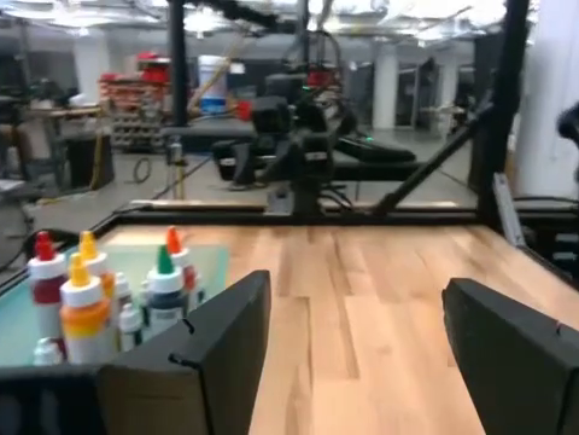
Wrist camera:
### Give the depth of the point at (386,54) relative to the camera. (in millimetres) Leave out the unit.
3203

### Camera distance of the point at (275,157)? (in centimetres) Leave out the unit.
55.5

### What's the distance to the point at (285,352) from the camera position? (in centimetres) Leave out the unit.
32.3

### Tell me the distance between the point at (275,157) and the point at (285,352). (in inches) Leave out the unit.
12.0

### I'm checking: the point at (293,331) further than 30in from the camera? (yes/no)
No

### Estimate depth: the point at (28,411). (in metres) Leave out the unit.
0.038

